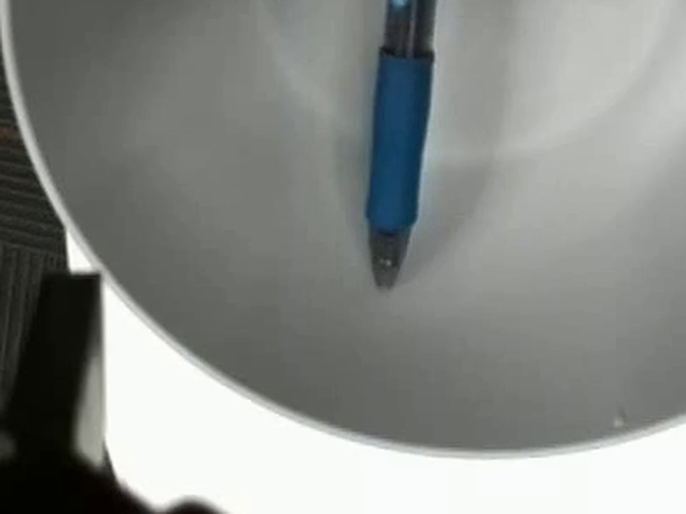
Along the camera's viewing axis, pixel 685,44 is 11.1 inches out.
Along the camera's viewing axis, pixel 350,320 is 10.8 inches out.
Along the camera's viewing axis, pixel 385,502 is 13.4 inches out.
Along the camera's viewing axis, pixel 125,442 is 13.3 inches out.
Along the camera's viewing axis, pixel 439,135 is 11.5 inches out.
